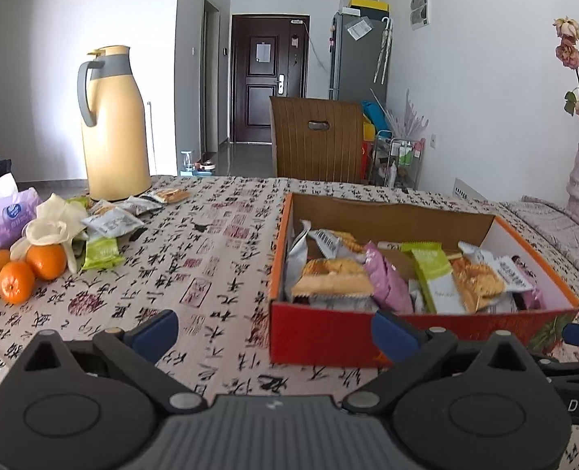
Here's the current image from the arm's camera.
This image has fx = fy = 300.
Tell me the distance from the camera to the oranges at x=29, y=270. Reply in plain English. Looks like 25.8 cm.
Check whether the distance from the camera to the patterned tablecloth at x=200, y=258 exceeds 20 cm. Write 1 for yes and 0 for no. 1
Please report the distance between the lens and the yellow thermos at x=114, y=128. Reply in plain English. Roughly 47.5 cm from the viewpoint.
The red snack box at x=322, y=335 is how far from the camera? Reply in plain English. It's roughly 21.6 cm from the lens.
